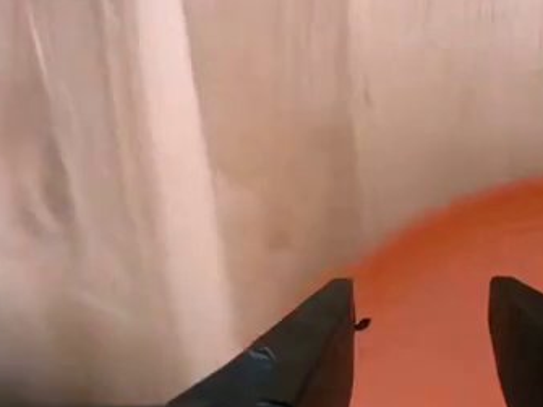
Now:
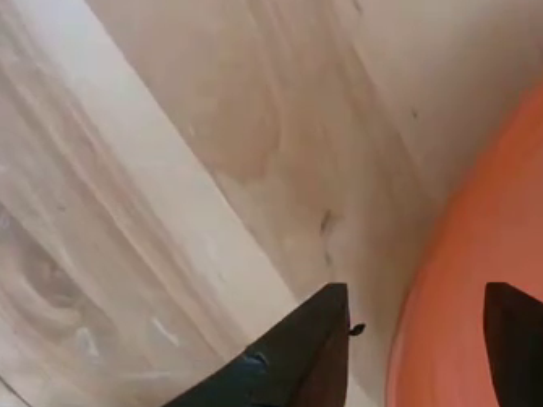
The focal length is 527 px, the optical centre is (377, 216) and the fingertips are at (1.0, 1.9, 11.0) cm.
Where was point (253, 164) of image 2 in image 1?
[244, 174]
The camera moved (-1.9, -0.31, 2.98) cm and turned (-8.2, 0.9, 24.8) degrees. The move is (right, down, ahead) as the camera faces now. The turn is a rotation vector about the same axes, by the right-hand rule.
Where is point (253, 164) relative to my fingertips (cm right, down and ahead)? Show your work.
Same point in image 1: (244, 174)
Lens distortion: small
With the camera's turn undone = (244, 174) rotated by (8.2, -0.9, -24.8) degrees = (212, 162)
Parallax in x = 212 - 253 = -41 px
Pixels from centre = 212 - 377 = -165 px
Depth = (focal length * move right - pixels from centre * move ahead) / parallax = (527 * (-1.9) - (-165) * 2.98) / (-41) = (-1001.3 - (-491.7)) / (-41) = -509.6 / (-41) = 12.4 cm
Right of the camera = (x - centre x) * depth / focal length = (253 - 377) * 12.4 / 527 = -2.9 cm
Down from the camera = (y - centre y) * depth / focal length = (164 - 216) * 12.4 / 527 = -1.2 cm
From the fingertips = (right, down, depth) - fingertips = (-2.9, -1.2, 12.4) - (1.0, 1.9, 11.0) = (-3.9, -3.1, 1.4) cm
Between the fingers? no
